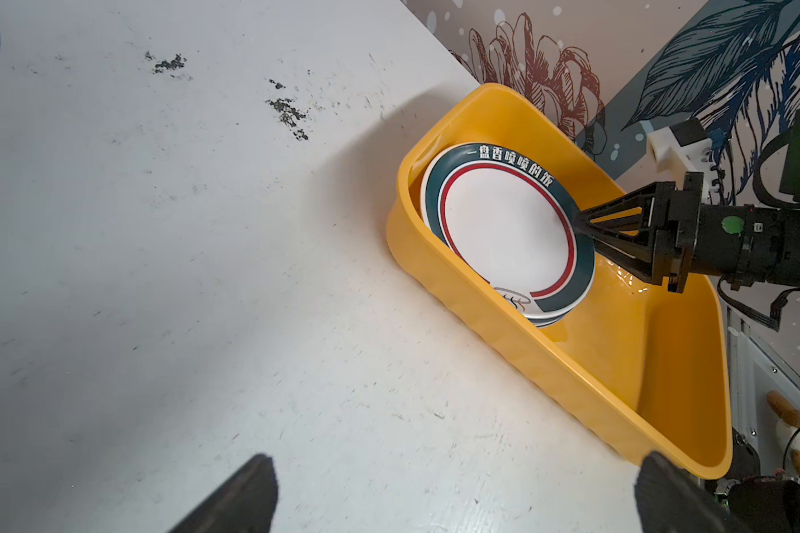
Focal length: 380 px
- If the plastic bin at pixel x=631, y=361 were pushed sideways toward the image's middle, would it go left or right?
A) right
B) left
- B
- If you faced the camera, which of your ears, right or left, would be farther from the plastic bin at pixel x=631, y=361?
A) right
B) left
- A
